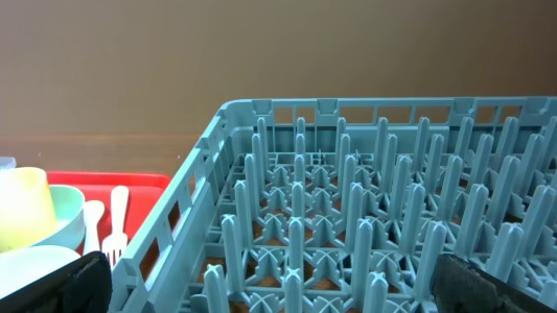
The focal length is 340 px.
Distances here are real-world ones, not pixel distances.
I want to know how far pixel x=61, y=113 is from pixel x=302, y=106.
~482 millimetres
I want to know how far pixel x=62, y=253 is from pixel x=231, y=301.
~158 millimetres
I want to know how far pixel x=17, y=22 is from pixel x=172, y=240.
~555 millimetres
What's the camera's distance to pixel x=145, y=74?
~598 millimetres
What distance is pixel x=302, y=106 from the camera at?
~486 millimetres
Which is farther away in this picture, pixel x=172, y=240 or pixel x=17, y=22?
pixel x=17, y=22
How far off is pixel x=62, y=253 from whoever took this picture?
~300 millimetres
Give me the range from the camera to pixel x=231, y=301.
~295 millimetres
